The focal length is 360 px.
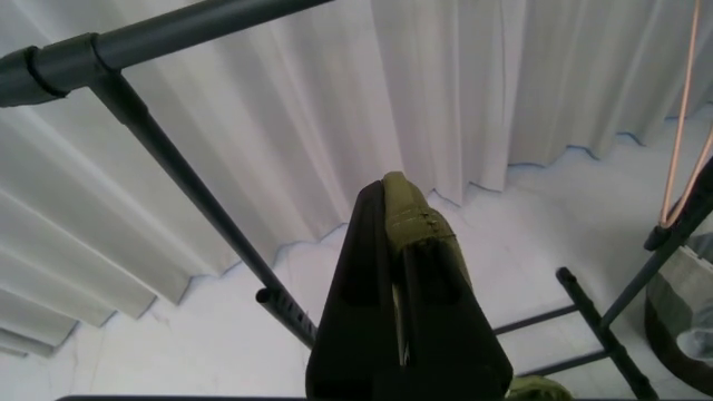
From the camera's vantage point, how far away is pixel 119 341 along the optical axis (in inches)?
55.01

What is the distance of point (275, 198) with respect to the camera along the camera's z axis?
1275mm

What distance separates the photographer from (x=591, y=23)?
3.397 feet

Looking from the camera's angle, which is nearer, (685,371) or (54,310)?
(685,371)

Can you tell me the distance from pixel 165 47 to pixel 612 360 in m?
1.28

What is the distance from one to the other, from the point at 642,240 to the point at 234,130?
4.470 ft

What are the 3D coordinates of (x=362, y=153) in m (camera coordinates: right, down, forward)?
(0.026, -0.161, 1.225)

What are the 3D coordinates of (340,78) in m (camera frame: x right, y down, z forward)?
(-0.041, -0.339, 1.001)

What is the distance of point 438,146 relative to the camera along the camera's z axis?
1.27m

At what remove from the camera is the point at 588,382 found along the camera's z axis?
3.258 feet

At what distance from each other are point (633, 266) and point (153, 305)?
1767mm

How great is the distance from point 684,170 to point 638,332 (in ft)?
2.29

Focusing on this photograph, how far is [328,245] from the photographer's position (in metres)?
1.47

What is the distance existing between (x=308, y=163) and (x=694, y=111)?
154.5 centimetres

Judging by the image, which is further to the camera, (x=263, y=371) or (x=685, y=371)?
(x=263, y=371)

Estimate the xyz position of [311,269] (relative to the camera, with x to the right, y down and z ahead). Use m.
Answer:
(-0.171, 0.268, 1.418)

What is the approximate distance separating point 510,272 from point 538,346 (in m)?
0.25

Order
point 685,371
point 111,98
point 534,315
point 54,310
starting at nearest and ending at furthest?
point 111,98
point 685,371
point 534,315
point 54,310

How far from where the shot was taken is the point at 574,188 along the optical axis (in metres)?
1.39

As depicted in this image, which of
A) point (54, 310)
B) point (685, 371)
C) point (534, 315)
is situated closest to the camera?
point (685, 371)

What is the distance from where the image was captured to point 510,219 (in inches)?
53.78

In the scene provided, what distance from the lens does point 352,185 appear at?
1273 mm

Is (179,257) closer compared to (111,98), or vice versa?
(111,98)
